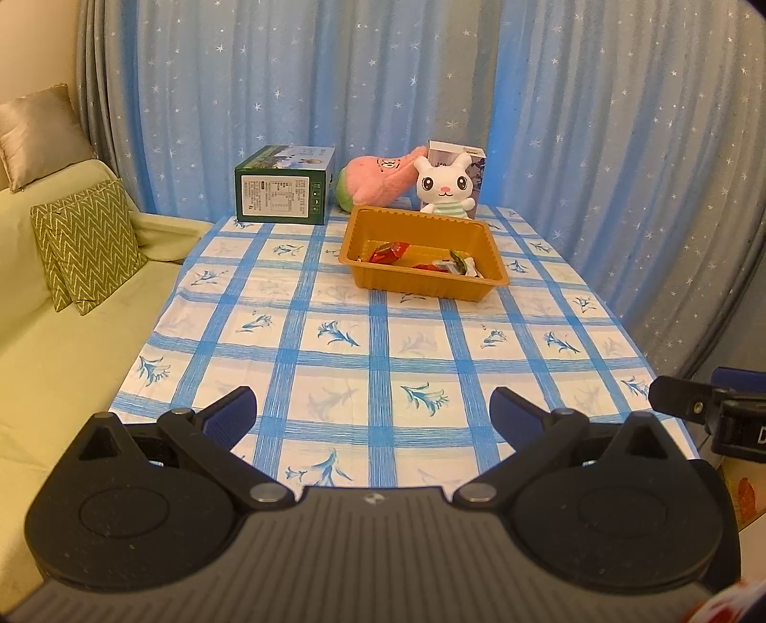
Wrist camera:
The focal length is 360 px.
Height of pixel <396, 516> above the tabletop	27.7 centimeters.
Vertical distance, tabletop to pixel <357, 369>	0.0 centimeters.
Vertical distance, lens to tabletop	33.9 centimeters.
